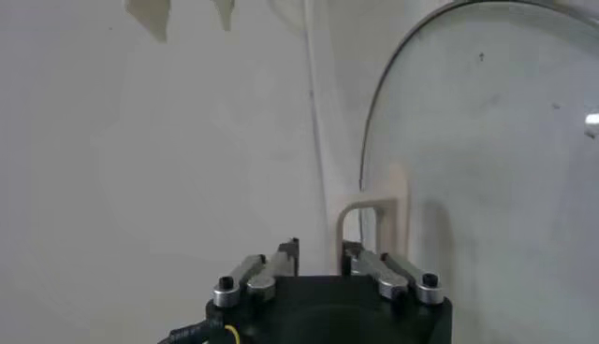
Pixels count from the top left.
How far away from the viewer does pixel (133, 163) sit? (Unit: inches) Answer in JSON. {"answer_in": 20.8}
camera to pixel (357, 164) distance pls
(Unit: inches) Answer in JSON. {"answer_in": 14.6}
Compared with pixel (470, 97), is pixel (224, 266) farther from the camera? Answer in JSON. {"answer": true}
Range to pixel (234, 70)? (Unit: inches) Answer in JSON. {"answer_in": 21.0}
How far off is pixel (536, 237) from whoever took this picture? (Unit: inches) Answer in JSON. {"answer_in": 5.5}
